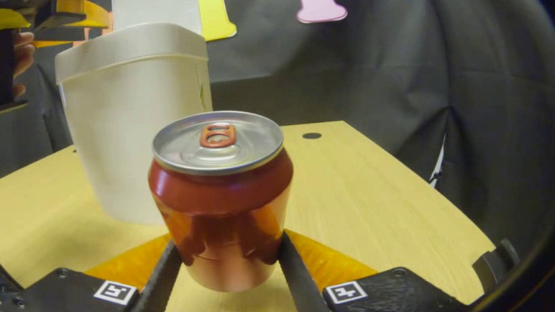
Find the depth of the spot at (333, 90). Use cm. Tell me briefly.
The estimated depth of the spot at (333, 90) from the camera is 71.7 centimetres.
What is the distance between the camera and the red pop can at pixel (219, 205) (cm)? Tell me briefly.
The red pop can at pixel (219, 205) sits 7.5 centimetres from the camera.
Is the spot at (308, 16) out past 86 centimetres from the camera? Yes or no?
No.
